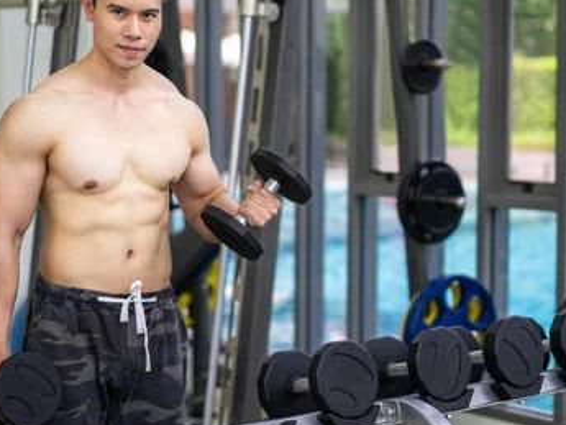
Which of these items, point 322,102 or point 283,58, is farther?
point 322,102

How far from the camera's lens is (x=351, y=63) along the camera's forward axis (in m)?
7.68

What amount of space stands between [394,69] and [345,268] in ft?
5.82

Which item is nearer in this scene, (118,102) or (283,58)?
(118,102)

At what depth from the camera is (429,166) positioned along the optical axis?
6332mm

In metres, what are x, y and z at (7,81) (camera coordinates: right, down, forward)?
(-0.95, -0.45, 8.01)

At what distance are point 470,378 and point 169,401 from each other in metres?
0.55

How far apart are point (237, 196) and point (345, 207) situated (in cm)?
185

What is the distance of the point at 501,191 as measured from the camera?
6.89 m

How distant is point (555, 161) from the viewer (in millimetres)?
6601

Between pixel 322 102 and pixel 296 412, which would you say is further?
pixel 322 102

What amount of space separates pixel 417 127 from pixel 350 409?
2.72 meters

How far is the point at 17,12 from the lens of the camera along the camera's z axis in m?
8.15

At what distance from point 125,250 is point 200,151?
0.28 metres

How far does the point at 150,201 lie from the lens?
155 inches

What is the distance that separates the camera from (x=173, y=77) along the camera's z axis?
22.7ft

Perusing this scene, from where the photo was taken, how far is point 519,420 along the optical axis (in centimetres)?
679

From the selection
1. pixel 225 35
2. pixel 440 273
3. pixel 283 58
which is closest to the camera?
pixel 283 58

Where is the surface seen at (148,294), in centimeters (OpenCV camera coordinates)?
(-23, 14, 396)

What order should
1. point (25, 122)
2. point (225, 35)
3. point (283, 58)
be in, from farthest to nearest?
point (225, 35)
point (283, 58)
point (25, 122)

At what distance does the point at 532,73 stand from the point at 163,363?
2993 millimetres

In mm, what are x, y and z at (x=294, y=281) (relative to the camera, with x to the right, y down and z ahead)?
(41, 244, 8257)

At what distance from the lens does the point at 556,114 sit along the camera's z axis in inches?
257
